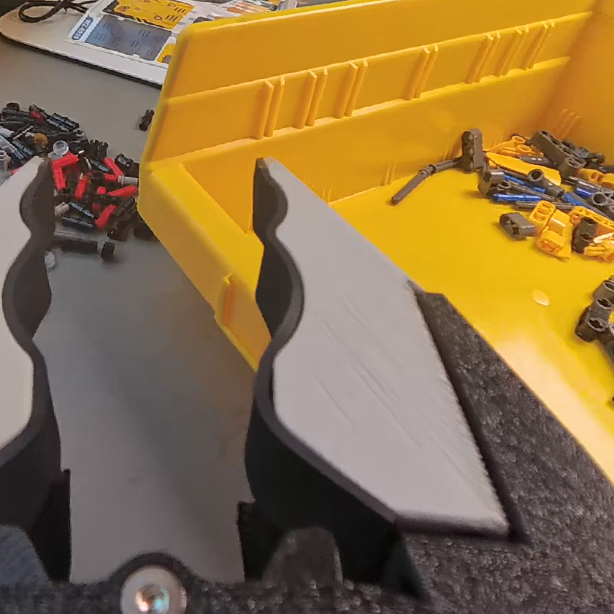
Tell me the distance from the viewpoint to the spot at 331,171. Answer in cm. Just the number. 29
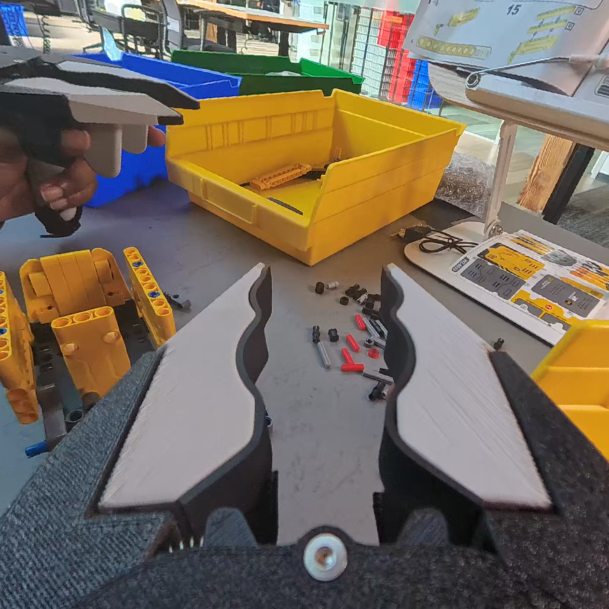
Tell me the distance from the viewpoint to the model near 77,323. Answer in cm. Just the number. 17
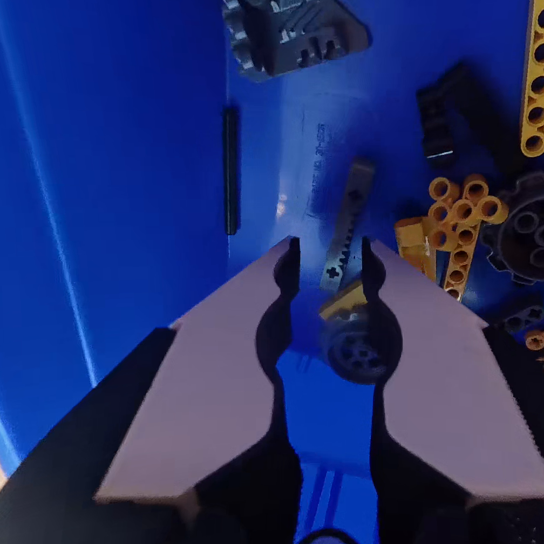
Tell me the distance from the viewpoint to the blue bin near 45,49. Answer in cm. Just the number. 9
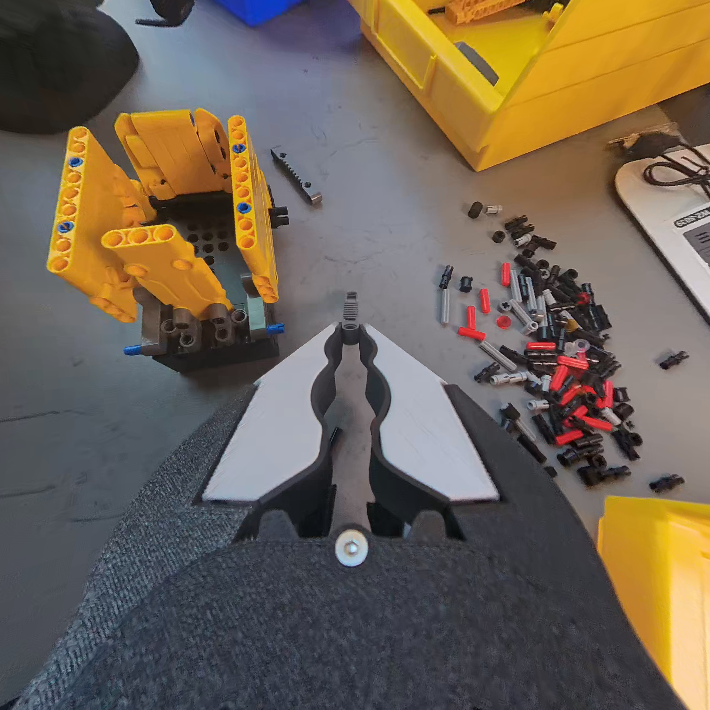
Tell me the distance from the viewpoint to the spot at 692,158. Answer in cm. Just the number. 23
